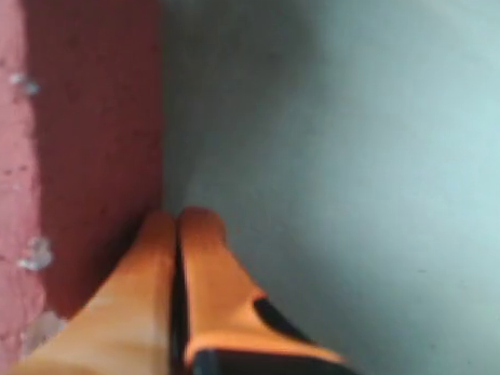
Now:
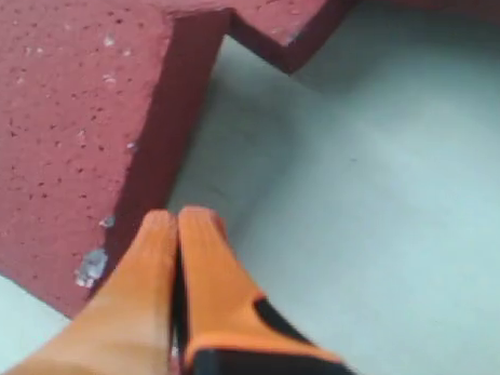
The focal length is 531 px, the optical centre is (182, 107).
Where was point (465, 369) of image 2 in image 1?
[448, 327]
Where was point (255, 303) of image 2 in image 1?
on the gripper
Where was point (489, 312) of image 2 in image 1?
[477, 248]
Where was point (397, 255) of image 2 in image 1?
[343, 183]
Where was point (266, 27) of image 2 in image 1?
out of view
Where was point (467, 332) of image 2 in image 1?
[447, 277]
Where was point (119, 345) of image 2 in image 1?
on the gripper
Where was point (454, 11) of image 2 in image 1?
out of view
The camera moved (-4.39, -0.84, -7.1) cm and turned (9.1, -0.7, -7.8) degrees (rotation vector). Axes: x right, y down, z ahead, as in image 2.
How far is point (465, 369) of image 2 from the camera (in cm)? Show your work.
Same point in image 1: (448, 327)
Lens distortion: small
Without the rotation = (448, 327) rotated by (-9.1, 0.7, 7.8) degrees = (439, 475)
Parallax in y = 475 - 369 = 106 px
Pixels from centre = 475 - 107 = 368 px
Depth = (focal length * move down - pixels from centre * move ahead) / parallax = (531 * (-0.84) - 368 * (-7.1)) / 106 = (-446.04 - (-2612.8)) / 106 = 2166.76 / 106 = 20.4 cm
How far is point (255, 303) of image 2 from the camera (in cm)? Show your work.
Same point in image 1: it moves with the camera, so can't triangulate
Estimated depth ≈ 8.0 cm
